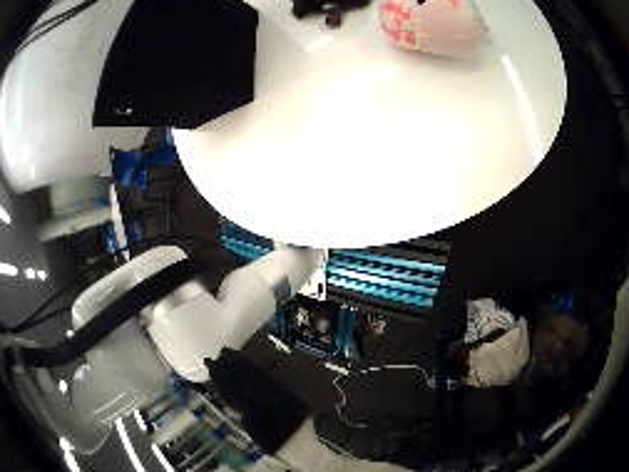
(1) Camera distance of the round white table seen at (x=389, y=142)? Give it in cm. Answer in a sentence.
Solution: Along the camera's viewing axis, the round white table seen at (x=389, y=142) is 23.9 cm out.
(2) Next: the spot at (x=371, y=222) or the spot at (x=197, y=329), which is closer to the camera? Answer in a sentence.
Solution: In the depth comparison of the spot at (x=371, y=222) and the spot at (x=197, y=329), the closer one is the spot at (x=197, y=329).
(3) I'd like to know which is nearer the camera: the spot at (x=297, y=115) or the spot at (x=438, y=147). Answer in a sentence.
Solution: In this photo, of the spot at (x=297, y=115) and the spot at (x=438, y=147), the one closer to the camera is the spot at (x=438, y=147).
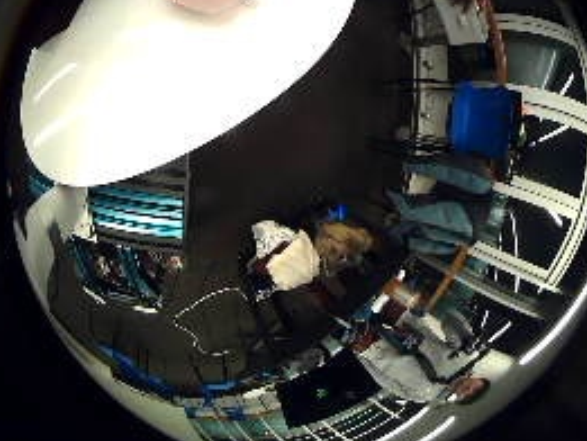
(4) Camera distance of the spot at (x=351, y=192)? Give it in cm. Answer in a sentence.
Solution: Along the camera's viewing axis, the spot at (x=351, y=192) is 150.6 cm out.
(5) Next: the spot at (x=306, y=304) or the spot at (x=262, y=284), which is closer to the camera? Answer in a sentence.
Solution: In the depth comparison of the spot at (x=306, y=304) and the spot at (x=262, y=284), the closer one is the spot at (x=262, y=284).
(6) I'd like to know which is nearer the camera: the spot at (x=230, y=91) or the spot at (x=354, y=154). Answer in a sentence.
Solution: In this photo, of the spot at (x=230, y=91) and the spot at (x=354, y=154), the one closer to the camera is the spot at (x=230, y=91).
